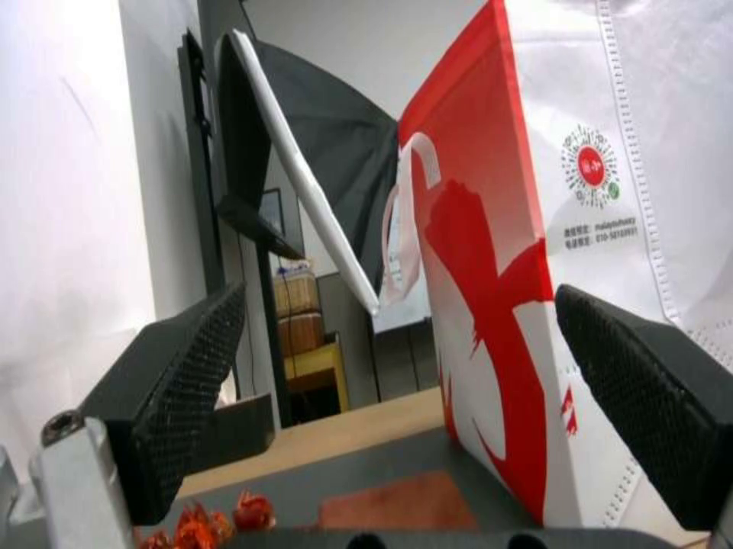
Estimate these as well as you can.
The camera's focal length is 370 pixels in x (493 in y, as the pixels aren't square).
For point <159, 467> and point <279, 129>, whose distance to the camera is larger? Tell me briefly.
Point <279, 129> lies farther out.

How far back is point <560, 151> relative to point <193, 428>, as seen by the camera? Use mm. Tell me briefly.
176 millimeters farther.

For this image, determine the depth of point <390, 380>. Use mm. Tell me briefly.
It's about 3469 millimeters away.

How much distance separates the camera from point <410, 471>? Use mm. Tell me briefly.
Roughly 488 millimeters from the viewpoint.

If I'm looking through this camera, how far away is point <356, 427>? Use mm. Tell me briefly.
Close to 765 millimeters.

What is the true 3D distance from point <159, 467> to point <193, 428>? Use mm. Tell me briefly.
~13 millimeters

